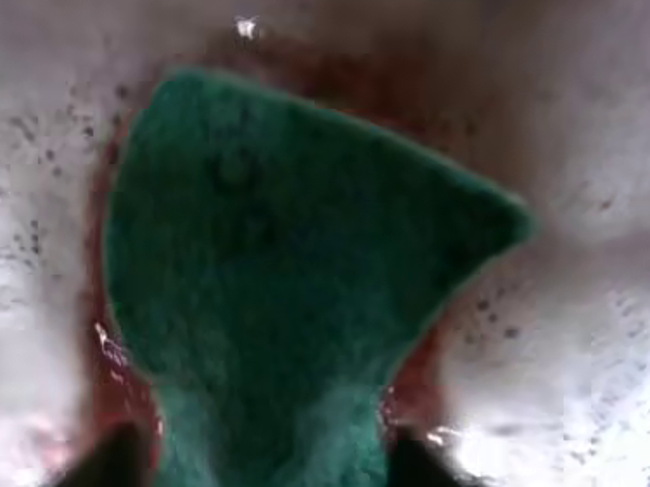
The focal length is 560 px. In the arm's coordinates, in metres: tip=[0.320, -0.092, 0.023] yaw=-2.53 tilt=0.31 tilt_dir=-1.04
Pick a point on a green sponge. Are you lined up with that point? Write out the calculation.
Green sponge: at (279, 289)
Where the gripper would land: (258, 453)
Gap right in the picture: about 0.003 m
Gap up in the picture: about 0.029 m
Picture right, in the arm's axes = (cos(yaw), sin(yaw)) = (cos(-2.53), sin(-2.53)) = (-0.819, -0.574)
Picture up, in the arm's axes = (-sin(yaw), cos(yaw)) = (0.574, -0.819)
Move = gap right * picture right + gap up * picture up = 0.003 * (-0.819, -0.574) + 0.029 * (0.574, -0.819) = (0.014, -0.025) m
New position = tip + move = (0.320, -0.092) + (0.014, -0.025) = (0.334, -0.117) m
Length of the move = sqrt(0.014^2 + (-0.025)^2) = 0.029 m
Lined up (within 0.02 m)? 0.029 >= 0.02, so no
